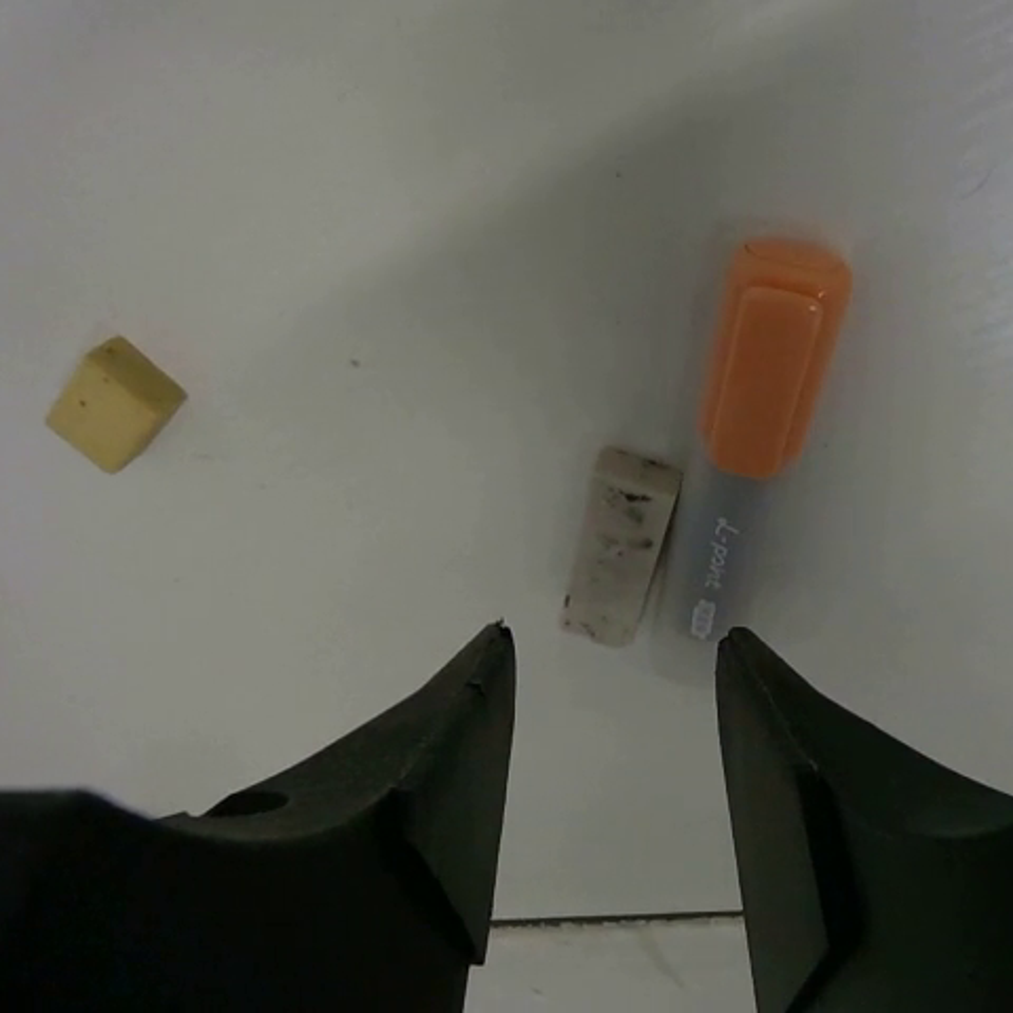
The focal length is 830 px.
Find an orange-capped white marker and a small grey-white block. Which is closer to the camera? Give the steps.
Orange-capped white marker: at (788, 296), depth ≈ 14.8 cm
Small grey-white block: at (632, 490), depth ≈ 18.8 cm
Comparison: 14.8 < 18.8
Closer: orange-capped white marker
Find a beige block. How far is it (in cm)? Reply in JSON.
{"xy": [117, 402], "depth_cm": 20.7}
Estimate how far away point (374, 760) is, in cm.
8.5
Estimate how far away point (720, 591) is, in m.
0.196
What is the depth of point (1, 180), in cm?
18.8
